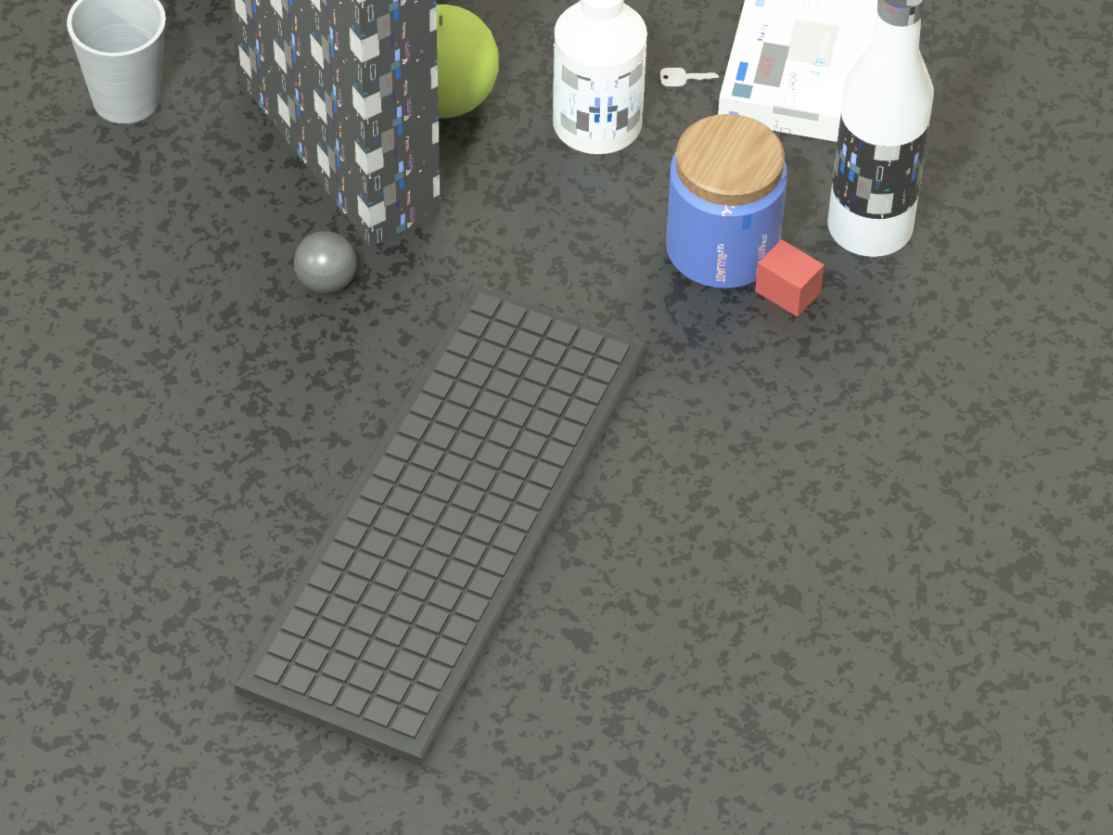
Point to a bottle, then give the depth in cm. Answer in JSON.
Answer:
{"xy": [599, 75], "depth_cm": 235.2}

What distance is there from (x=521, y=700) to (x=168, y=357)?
36.2cm

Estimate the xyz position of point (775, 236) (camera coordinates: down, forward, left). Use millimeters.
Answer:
(-124, 2323, -150)

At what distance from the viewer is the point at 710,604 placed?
2.186m

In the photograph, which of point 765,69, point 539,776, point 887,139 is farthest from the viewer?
point 765,69

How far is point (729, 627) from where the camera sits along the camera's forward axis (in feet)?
7.136

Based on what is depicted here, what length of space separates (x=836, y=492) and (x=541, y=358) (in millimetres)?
218

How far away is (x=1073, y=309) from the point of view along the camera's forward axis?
2.337m

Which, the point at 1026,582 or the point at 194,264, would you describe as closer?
the point at 1026,582

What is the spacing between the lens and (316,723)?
2.121 metres

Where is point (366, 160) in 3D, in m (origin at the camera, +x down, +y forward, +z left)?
(-0.173, 2.290, 0.128)

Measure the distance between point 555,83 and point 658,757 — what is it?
1.739ft

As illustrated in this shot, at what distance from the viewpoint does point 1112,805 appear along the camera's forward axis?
210.0 cm

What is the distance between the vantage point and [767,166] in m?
2.277

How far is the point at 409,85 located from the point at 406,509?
285mm

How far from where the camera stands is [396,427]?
225.0 cm

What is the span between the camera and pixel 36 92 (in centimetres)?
244.4

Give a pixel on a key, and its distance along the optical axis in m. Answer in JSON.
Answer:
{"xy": [682, 77], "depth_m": 2.459}

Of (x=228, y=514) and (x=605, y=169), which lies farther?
(x=605, y=169)
